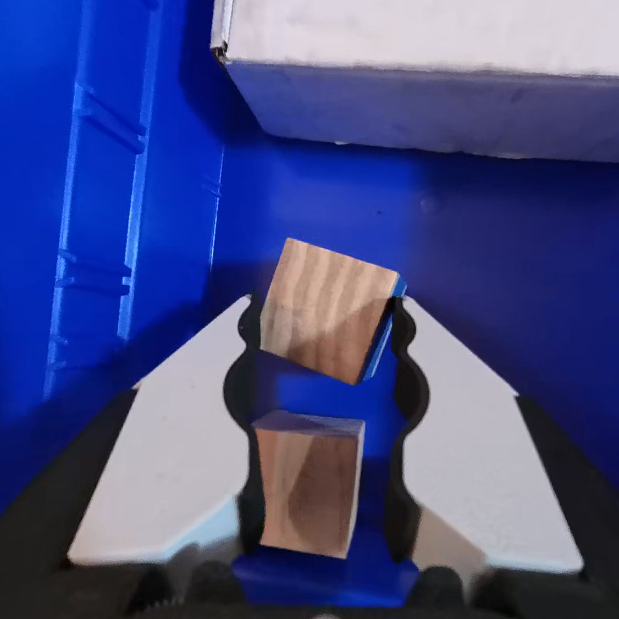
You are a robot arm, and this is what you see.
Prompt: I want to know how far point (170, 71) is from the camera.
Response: Approximately 16.0 centimetres

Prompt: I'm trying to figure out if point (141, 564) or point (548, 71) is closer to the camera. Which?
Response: Point (141, 564)

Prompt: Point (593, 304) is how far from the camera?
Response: Approximately 16.4 centimetres

